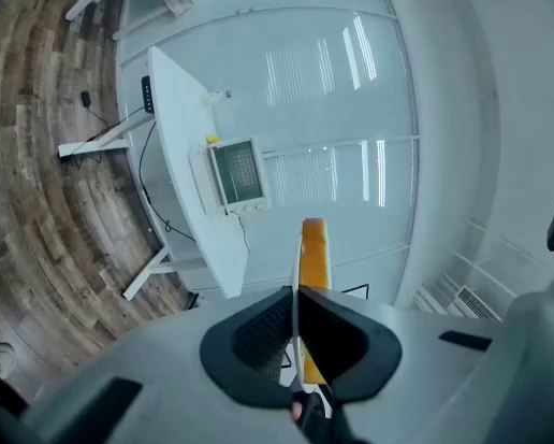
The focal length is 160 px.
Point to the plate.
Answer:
[296,272]

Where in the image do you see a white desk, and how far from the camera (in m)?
[181, 137], 0.551 m

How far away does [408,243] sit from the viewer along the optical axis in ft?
4.638

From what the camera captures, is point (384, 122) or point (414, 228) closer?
point (384, 122)

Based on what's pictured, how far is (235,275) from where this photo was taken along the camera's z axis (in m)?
0.904

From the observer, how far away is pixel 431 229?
133.5 centimetres

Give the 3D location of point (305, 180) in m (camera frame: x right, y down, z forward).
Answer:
(0.207, -0.305, 1.138)

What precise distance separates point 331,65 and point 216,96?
0.802 metres

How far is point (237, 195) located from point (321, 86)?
0.926 meters

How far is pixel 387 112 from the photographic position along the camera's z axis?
90.4cm

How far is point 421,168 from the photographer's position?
3.492ft

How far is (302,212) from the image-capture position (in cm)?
124.3

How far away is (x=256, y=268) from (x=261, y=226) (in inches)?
16.83

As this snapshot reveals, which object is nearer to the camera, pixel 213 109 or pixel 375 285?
pixel 213 109

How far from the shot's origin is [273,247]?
136.9cm

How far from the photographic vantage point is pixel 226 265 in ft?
2.644

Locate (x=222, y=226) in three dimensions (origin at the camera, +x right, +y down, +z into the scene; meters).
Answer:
(-0.296, 0.026, 0.870)

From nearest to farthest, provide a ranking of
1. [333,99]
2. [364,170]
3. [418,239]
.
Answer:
[333,99] < [364,170] < [418,239]

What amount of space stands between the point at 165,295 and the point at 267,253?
94.6cm

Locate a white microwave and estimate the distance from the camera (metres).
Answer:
(237,172), 1.068 metres
